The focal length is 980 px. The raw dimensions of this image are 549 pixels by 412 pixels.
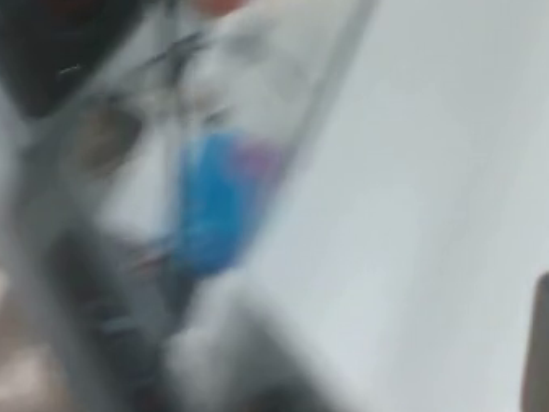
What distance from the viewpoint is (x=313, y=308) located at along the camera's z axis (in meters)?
0.804

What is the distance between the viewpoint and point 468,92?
706 mm

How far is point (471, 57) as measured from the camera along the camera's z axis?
722mm

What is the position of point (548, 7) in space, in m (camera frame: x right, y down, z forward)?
(0.178, -0.131, 0.653)

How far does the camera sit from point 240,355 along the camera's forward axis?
0.920m

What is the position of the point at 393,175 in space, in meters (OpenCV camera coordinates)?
(0.092, -0.024, 0.766)

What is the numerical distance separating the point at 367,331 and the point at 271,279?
215 mm

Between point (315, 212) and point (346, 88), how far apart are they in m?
0.129

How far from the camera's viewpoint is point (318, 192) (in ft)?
2.911

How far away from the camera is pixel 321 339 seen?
770mm

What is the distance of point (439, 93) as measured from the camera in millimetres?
747

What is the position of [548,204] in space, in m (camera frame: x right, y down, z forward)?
(0.155, -0.001, 0.573)

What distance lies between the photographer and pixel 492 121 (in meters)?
0.661

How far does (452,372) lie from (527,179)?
0.404 ft

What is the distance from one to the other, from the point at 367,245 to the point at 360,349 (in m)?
0.089

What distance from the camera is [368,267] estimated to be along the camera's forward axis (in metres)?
0.745
